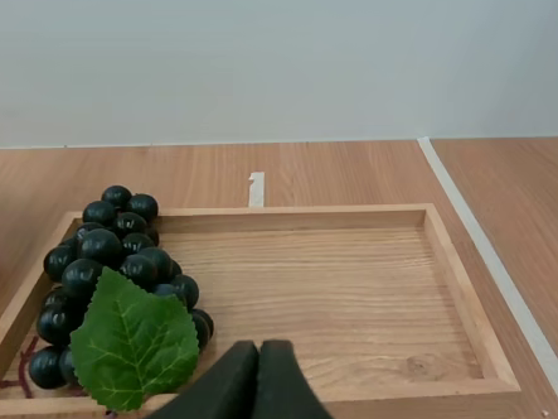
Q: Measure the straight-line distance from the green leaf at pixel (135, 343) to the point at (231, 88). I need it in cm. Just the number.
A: 29.8
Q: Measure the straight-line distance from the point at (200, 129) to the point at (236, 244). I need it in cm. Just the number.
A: 18.2
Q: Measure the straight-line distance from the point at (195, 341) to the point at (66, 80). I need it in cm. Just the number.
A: 32.7
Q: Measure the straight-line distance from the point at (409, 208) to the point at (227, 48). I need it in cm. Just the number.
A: 22.1
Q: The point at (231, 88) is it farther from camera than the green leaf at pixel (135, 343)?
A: yes
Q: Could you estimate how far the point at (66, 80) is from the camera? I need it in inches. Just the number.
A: 18.0
